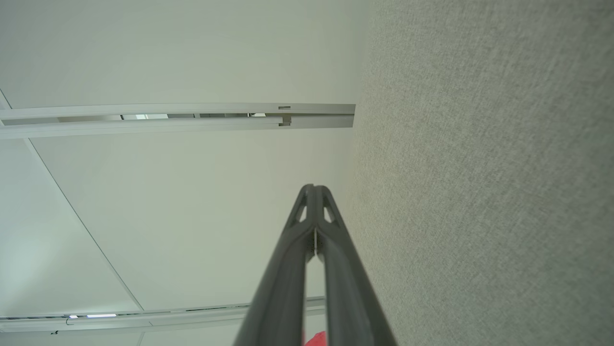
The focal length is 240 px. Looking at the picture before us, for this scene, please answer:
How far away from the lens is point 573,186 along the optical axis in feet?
0.34

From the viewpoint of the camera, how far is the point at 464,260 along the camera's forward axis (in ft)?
0.56

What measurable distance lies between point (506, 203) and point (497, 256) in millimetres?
34

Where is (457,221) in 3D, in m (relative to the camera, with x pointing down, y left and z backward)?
(0.037, -0.112, -0.175)

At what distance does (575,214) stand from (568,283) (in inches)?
1.30

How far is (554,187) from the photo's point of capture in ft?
0.36

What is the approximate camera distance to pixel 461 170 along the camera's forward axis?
170 millimetres

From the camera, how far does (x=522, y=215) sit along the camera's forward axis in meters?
0.13

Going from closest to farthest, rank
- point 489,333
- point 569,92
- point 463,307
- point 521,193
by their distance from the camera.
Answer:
point 569,92
point 521,193
point 489,333
point 463,307

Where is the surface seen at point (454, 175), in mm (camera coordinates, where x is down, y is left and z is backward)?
(3, -111, -178)

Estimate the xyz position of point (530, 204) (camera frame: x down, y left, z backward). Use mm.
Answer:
(17, -118, -122)

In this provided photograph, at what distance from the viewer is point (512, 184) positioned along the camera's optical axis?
133 mm

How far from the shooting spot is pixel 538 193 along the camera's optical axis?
11.8 cm

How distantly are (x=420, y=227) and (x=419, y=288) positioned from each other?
6.1cm

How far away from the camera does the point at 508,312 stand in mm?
135

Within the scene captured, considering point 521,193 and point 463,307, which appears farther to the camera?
point 463,307

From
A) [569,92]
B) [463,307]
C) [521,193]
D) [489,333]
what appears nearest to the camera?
[569,92]

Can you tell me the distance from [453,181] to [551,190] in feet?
0.22

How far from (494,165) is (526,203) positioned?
1.13 inches

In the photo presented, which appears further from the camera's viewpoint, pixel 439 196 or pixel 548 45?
pixel 439 196

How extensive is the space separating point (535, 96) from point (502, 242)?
0.08 metres

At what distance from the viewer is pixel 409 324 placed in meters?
0.24

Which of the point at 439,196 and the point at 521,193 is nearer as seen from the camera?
the point at 521,193
